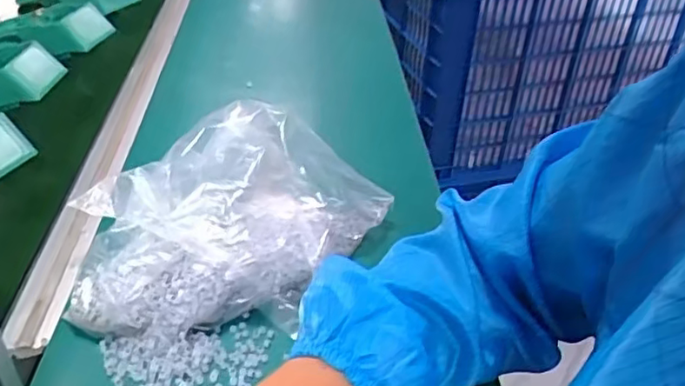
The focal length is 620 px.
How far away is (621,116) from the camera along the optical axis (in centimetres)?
30.2

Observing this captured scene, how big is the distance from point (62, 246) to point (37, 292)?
0.125 feet

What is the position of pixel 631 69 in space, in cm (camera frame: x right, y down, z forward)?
(54.6, -23.2, 116.5)

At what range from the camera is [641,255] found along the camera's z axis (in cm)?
27.5

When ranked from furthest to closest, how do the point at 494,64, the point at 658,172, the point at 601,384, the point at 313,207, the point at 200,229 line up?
the point at 494,64
the point at 313,207
the point at 200,229
the point at 658,172
the point at 601,384

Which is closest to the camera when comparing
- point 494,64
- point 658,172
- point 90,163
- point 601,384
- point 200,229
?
point 601,384

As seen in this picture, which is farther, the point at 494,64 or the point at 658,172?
the point at 494,64

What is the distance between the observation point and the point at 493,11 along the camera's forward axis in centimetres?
97.6

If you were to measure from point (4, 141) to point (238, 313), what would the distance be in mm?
297

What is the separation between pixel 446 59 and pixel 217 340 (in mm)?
742

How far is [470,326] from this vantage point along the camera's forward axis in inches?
14.32

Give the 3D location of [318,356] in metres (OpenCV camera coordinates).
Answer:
(-0.013, 0.088, 0.330)

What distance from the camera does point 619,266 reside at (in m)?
0.294

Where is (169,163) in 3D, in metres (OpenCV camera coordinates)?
(-0.146, -0.025, 0.523)

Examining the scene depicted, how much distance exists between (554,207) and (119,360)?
29.1 cm

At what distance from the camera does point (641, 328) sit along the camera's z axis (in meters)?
0.233

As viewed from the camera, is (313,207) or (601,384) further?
(313,207)

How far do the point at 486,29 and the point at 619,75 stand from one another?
1.119ft

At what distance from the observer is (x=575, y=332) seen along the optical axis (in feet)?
1.268

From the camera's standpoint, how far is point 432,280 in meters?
0.369

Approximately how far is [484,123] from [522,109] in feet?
0.249

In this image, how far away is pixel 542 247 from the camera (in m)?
0.359

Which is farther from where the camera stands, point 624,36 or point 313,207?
point 624,36
